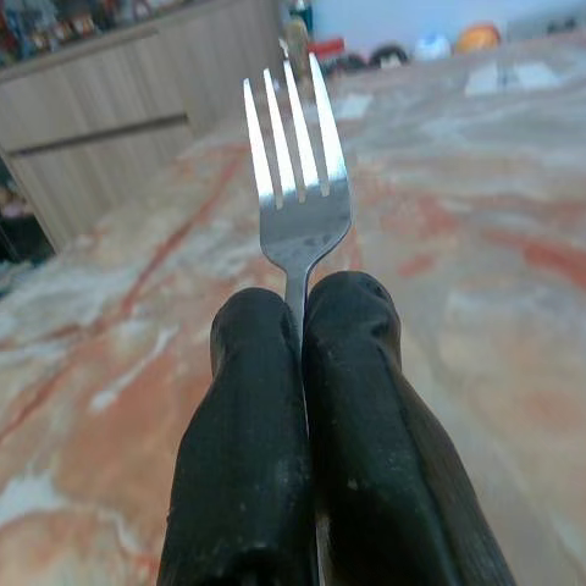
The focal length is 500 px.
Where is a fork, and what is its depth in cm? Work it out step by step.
Position in the image: (300, 228)
Endpoints: (260, 208), (350, 198)
Span in pixels = √((350 − 260)² + (208 − 198)²) = 91 px
Physical span ≈ 2.4 cm
Distance from the camera = focal length × physical span ÷ span in pixels = 500 × 2.4 ÷ 91 = 13.2 cm
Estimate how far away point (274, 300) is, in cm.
9.6
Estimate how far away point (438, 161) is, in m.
0.437
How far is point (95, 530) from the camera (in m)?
0.212
